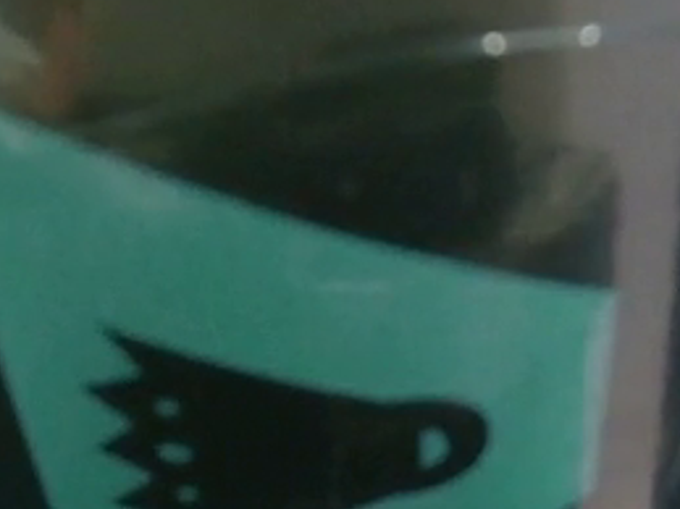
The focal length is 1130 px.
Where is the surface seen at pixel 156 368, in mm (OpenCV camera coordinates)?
(-8, 5, 49)

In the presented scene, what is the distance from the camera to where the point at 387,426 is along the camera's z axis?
0.05m

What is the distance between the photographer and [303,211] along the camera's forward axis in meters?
0.04

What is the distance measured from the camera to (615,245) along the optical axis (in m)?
0.05

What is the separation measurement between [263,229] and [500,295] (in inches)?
0.41

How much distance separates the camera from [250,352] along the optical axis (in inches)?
1.91

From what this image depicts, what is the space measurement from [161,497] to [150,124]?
0.02 meters

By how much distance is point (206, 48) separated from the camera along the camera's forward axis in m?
0.04

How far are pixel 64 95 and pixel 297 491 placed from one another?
0.02 meters

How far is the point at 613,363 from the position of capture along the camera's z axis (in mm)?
51

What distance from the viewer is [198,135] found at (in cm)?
4.4

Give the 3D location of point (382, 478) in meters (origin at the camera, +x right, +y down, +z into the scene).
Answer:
(0.002, 0.010, 0.052)

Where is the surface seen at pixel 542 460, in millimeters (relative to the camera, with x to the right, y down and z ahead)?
(10, 10, 52)

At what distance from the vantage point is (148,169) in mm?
45

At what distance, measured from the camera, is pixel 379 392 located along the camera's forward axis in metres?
0.05

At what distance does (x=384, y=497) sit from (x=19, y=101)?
24 millimetres
